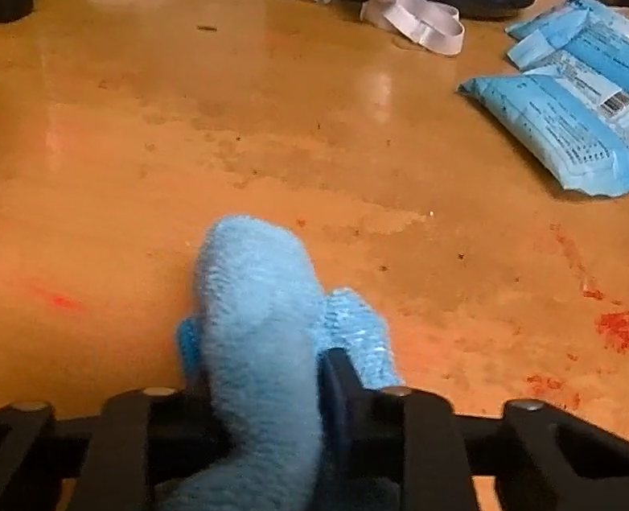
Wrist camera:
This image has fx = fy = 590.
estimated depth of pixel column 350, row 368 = 12 centimeters.
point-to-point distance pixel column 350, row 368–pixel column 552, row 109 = 25 centimeters.
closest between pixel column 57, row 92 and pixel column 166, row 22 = Pixel column 57, row 92.
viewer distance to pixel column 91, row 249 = 23 centimeters.
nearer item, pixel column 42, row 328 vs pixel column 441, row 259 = Pixel column 42, row 328.
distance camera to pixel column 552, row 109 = 31 centimeters.
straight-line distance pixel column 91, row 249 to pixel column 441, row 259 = 14 centimeters.
